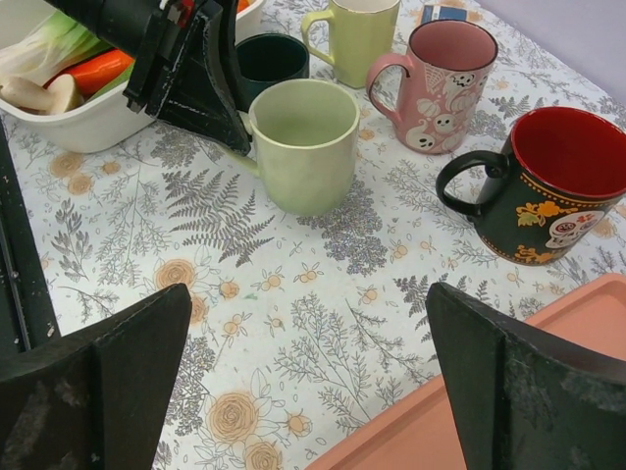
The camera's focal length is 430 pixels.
Please report the offset of the pink textured mug from the fingertips as a signed x, y, z triple in centimetres along the camera axes x right, y down, z forward.

(14.3, -17.3, 24.9)

